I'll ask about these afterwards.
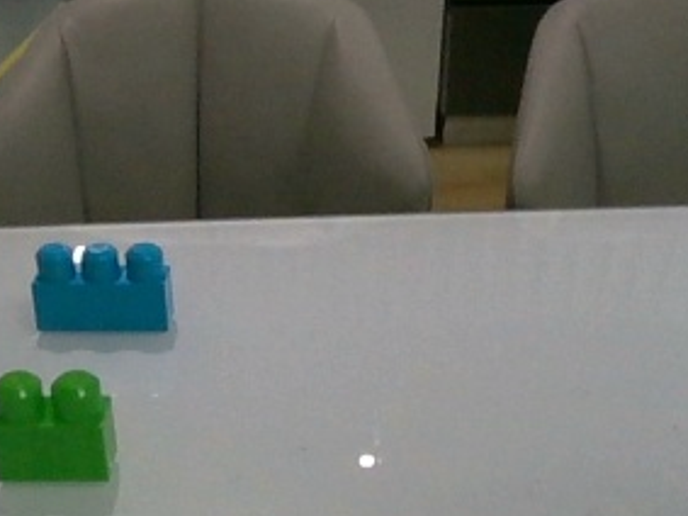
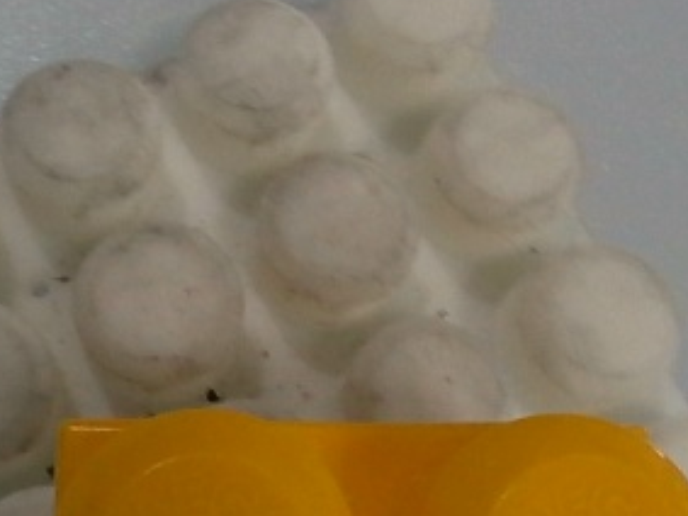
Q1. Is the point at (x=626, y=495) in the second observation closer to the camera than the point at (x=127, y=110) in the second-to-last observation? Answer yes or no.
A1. yes

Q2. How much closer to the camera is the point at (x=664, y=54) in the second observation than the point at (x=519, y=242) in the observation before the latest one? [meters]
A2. 0.632 meters

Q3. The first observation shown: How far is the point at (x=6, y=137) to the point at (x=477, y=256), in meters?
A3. 0.504 meters

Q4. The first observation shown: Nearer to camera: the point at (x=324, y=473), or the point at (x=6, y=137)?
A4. the point at (x=324, y=473)

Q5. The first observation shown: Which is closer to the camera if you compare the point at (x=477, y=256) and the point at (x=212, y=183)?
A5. the point at (x=477, y=256)

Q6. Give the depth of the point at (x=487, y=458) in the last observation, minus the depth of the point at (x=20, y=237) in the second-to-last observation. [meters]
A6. -0.781 meters

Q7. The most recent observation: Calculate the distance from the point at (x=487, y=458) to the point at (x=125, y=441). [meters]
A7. 0.033 meters

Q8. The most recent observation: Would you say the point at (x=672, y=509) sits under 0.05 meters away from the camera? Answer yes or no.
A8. no

